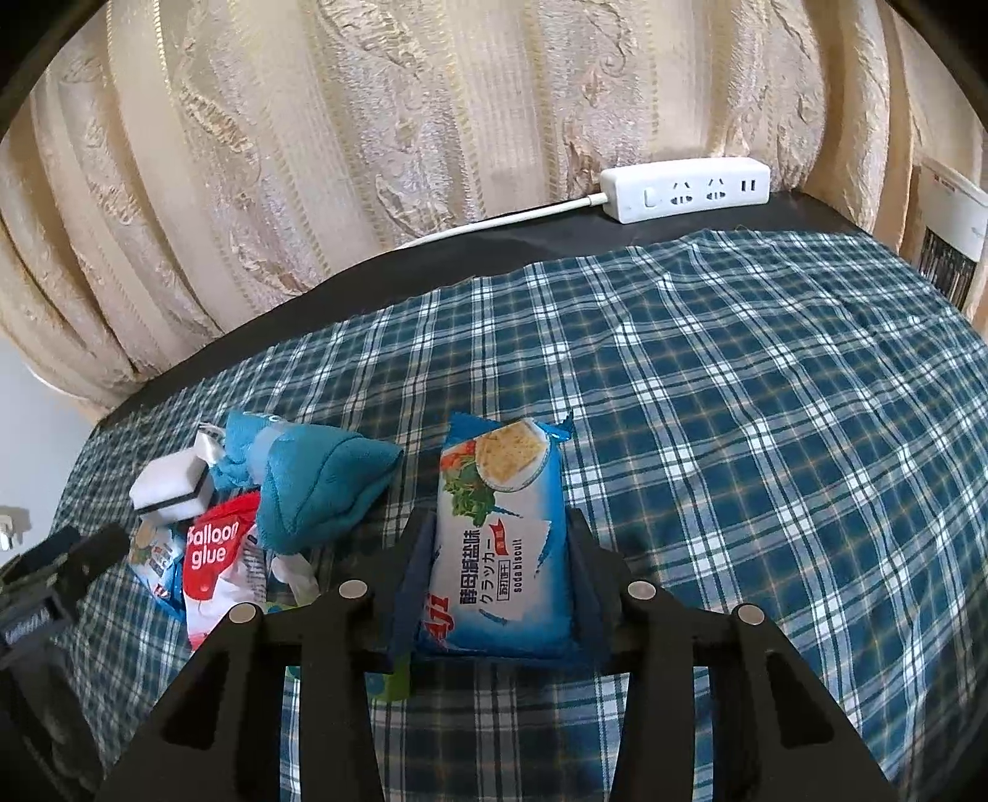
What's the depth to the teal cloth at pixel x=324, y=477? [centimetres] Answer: around 13.0 centimetres
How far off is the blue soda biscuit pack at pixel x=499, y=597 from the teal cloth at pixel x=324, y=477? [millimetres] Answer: around 79 millimetres
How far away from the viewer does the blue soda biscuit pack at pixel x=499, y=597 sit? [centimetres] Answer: around 9.4 centimetres
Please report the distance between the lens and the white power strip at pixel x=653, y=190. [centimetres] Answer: around 25.6 centimetres
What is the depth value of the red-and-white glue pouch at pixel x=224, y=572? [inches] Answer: around 4.8 inches
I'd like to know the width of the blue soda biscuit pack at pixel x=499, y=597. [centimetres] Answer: around 3.8 centimetres
